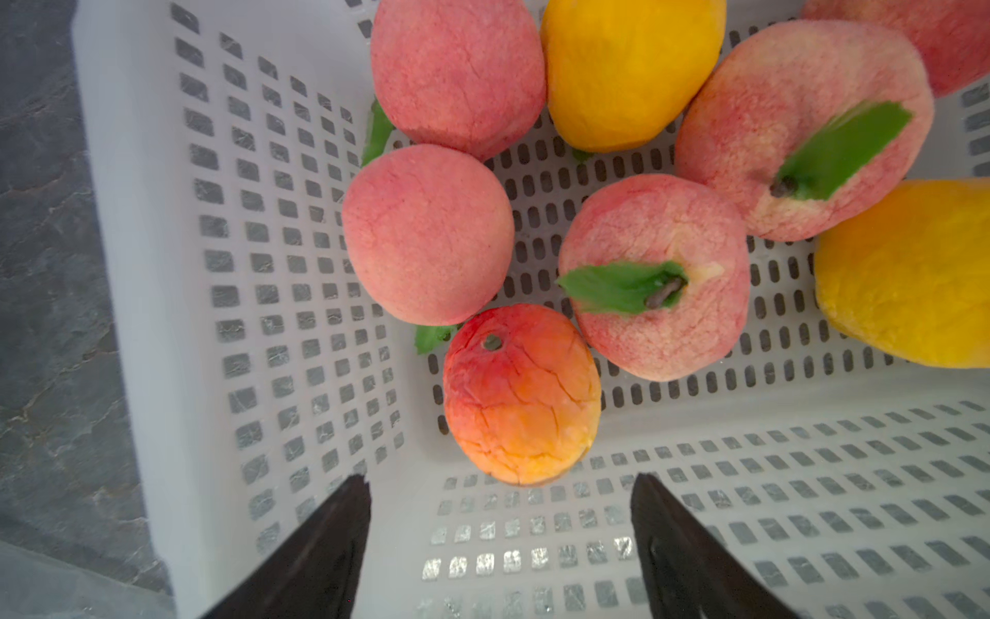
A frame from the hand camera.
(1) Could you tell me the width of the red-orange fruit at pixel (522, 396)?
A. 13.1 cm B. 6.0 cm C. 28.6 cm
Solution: B. 6.0 cm
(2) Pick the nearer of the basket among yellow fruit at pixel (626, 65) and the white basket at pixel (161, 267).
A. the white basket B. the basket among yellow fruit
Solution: A. the white basket
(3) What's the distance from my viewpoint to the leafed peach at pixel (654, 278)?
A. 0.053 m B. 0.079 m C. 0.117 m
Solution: C. 0.117 m
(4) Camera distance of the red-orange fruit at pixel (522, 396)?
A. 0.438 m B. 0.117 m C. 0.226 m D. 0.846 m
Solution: B. 0.117 m
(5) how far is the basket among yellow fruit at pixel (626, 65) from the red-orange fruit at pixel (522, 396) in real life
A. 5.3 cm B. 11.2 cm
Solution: B. 11.2 cm
